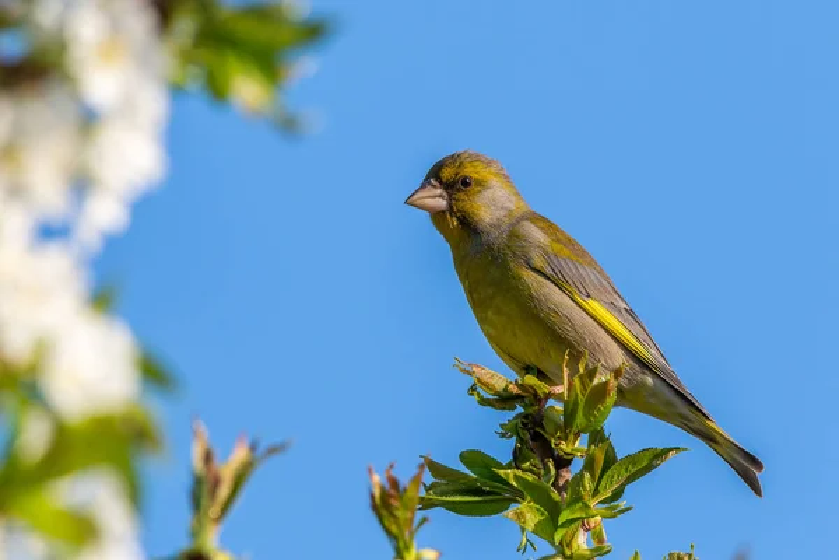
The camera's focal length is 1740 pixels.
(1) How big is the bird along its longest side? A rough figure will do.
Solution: Roughly 14 cm.
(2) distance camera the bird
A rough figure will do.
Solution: Roughly 53 cm.
